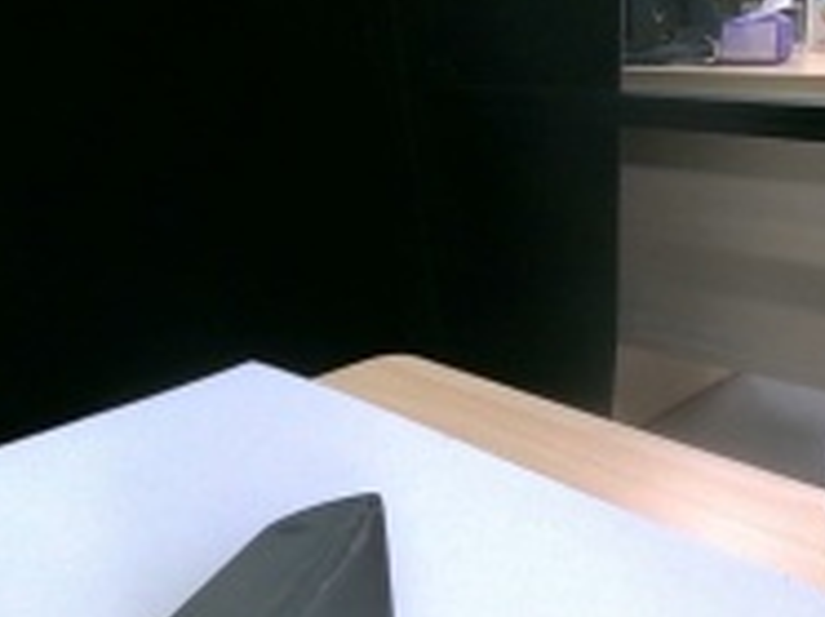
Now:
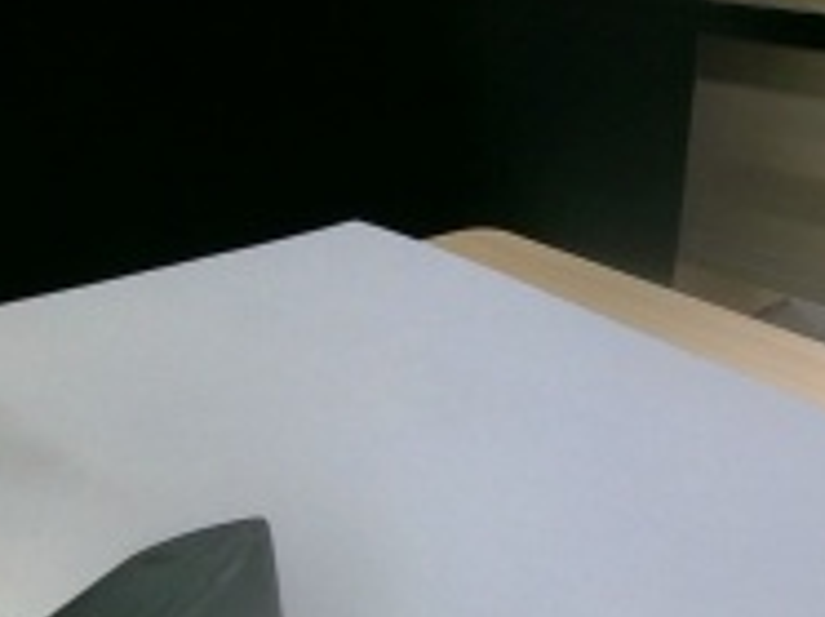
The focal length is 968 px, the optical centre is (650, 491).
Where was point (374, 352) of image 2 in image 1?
[253, 525]
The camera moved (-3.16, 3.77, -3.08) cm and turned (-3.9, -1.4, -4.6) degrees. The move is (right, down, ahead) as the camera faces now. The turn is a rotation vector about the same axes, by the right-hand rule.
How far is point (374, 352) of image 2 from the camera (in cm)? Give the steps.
Match in image 1: (253, 525)
Lens distortion: small
Corrected for the turn = (253, 525) rotated by (3.9, 1.4, 4.6) degrees = (281, 428)
Parallax in x = 281 - 374 = -93 px
Pixels from centre = 281 - 650 = -369 px
Depth = (focal length * move right - pixels from centre * move ahead) / parallax = (968 * (-3.16) - (-369) * (-3.08)) / (-93) = (-3058.88 - 1136.52) / (-93) = -4195.4 / (-93) = 45.1 cm
